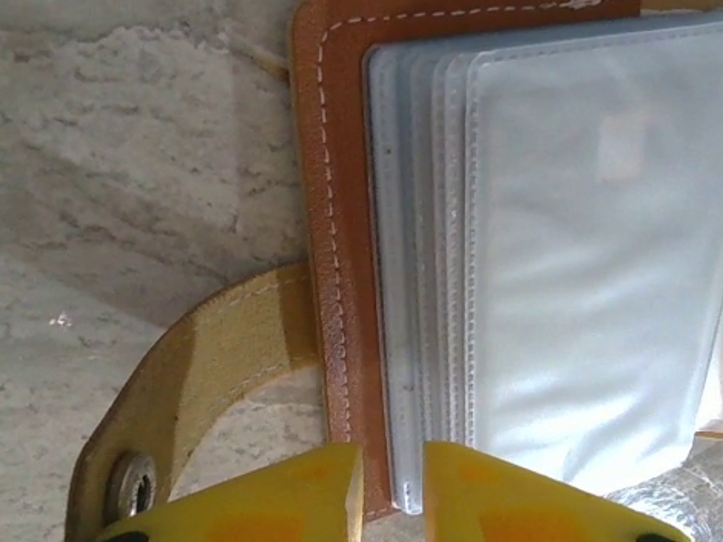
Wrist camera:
Which direction and how far sideways to align the fingertips with the sleeves near [591, 232]? Roughly is fine.
For the sleeves near [591, 232]: 3 centimetres to the right.
Fingertips to the holder near [338, 186], what's the distance? Roughly is fine.
The holder near [338, 186] is 5 centimetres away.
Based on the hand-eye camera, up or down to aim at the sleeves near [591, 232]?
Nudge it up.
how far forward along the gripper's axis is the sleeves near [591, 232] relative to the finger tips
Roughly is fine.
About 2 centimetres along the axis.
